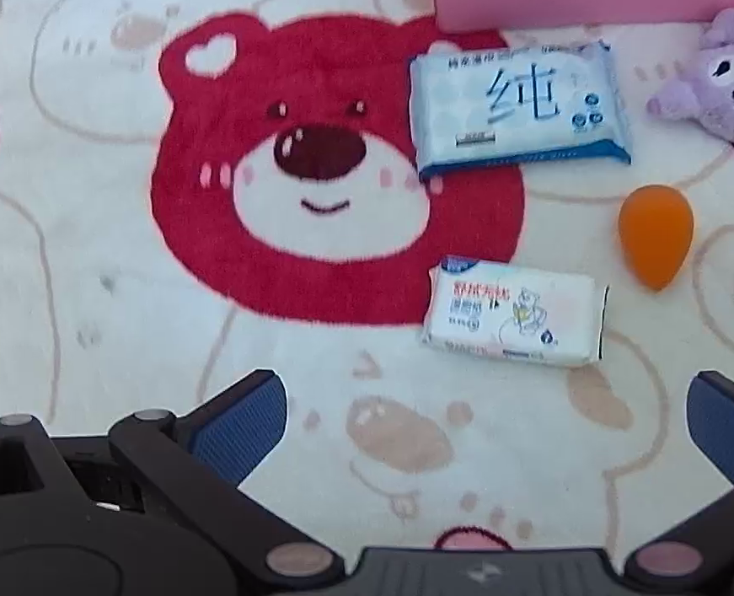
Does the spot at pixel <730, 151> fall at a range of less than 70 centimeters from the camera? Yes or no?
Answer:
yes
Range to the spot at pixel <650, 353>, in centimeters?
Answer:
It's about 29.2 centimeters away.
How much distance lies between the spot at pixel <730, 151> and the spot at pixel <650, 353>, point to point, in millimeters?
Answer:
That's roughly 138 millimeters.
